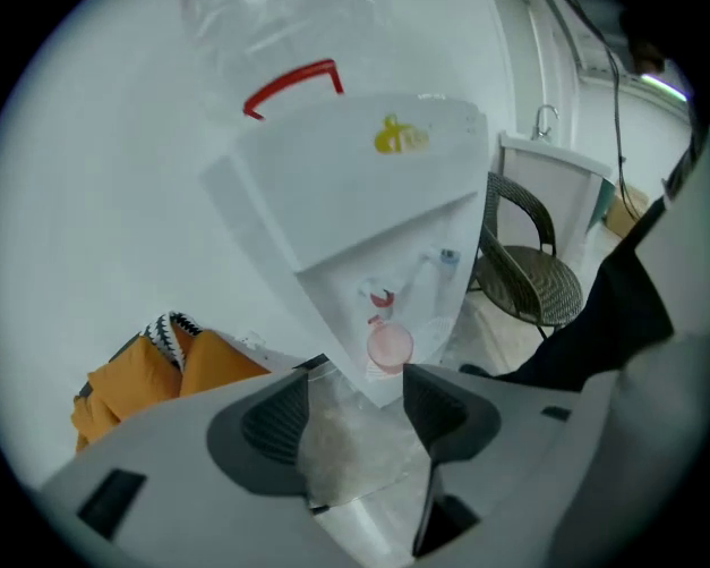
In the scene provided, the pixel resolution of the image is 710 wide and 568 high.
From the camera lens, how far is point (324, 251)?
13.5cm

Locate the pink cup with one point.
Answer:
(388, 346)

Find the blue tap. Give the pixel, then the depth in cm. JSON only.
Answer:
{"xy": [447, 256], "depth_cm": 20.6}

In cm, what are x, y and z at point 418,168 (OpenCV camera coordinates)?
(5.5, -10.0, 12.6)

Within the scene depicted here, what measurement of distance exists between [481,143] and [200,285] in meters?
0.64

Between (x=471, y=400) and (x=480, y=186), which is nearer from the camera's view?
(x=471, y=400)

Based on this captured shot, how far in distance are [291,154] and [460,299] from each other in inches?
15.18

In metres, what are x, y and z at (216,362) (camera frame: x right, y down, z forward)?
(-0.426, 0.241, 0.417)

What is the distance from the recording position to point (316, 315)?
17.6 centimetres

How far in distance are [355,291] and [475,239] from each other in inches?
8.31

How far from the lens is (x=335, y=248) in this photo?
5.44 inches

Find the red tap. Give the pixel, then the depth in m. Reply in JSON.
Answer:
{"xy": [382, 295], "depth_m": 0.183}

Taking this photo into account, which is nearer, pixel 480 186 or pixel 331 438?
pixel 480 186

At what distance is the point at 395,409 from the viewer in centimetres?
61.0

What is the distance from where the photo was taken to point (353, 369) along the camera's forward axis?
0.29 meters

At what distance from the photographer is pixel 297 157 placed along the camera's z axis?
91 millimetres

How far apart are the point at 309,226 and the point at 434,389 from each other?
0.410 feet

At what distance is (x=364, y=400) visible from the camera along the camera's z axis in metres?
0.66

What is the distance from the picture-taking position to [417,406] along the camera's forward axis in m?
0.08

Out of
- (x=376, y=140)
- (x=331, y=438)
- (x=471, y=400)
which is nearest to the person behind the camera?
(x=471, y=400)
